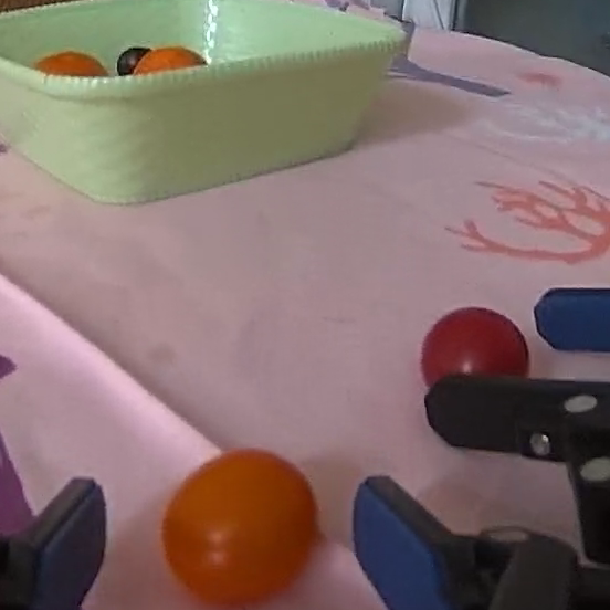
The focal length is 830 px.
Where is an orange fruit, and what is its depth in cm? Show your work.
Location: (242, 525)
Edge pixels: (184, 585), (299, 470)
Span in pixels = sqrt((299 - 184)**2 + (585 - 470)**2) = 163 px
Actual span ~ 3.2 cm
Distance from the camera = focal length * actual span / span in pixels = 830 * 3.2 / 163 = 16.3 cm
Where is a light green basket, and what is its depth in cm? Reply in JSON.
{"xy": [291, 76], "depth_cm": 30.7}
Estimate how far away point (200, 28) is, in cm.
44.3
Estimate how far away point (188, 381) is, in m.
0.219
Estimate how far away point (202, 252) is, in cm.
28.1
